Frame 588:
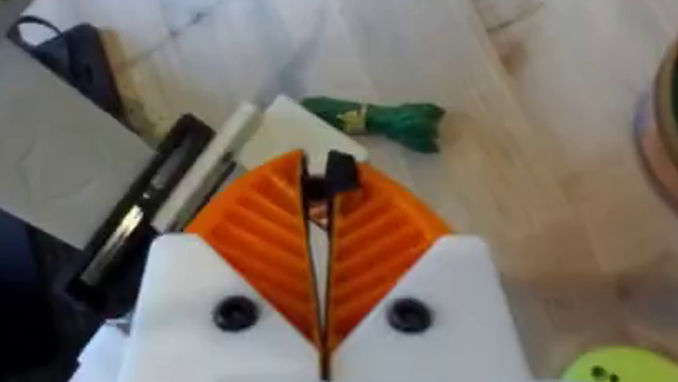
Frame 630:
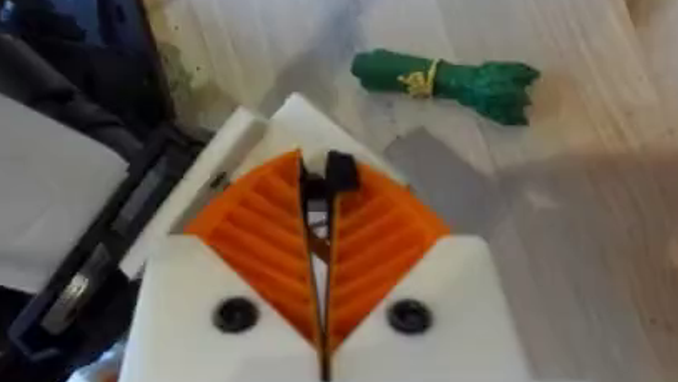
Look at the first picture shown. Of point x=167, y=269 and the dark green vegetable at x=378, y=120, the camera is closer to point x=167, y=269.
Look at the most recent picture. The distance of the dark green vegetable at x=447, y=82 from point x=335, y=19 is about 9.4 centimetres.
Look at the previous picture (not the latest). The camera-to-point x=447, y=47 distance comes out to 46.6 centimetres.
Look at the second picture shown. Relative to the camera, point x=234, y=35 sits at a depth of 42.1 centimetres.
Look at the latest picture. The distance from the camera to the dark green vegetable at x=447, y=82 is 35.0 centimetres.
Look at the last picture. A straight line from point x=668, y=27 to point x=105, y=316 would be 31.5 centimetres long.
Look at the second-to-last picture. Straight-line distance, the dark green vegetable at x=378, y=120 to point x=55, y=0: 32.7 centimetres.
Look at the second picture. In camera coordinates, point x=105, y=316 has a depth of 22.1 centimetres.
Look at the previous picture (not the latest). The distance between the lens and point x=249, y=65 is 49.2 centimetres.
